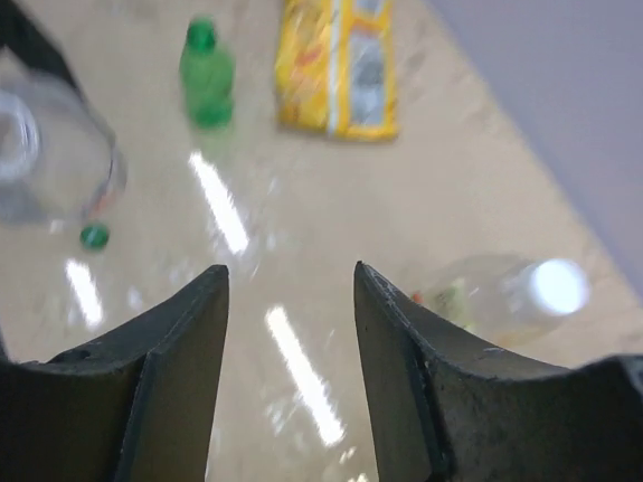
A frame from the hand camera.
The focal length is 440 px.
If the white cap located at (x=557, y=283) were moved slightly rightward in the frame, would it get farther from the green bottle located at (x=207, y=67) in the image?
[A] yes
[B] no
[A] yes
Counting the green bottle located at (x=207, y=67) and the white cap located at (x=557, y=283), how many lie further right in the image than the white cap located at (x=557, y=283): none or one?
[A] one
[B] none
[B] none
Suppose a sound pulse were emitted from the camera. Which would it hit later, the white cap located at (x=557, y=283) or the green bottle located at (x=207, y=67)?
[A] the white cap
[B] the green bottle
[B] the green bottle
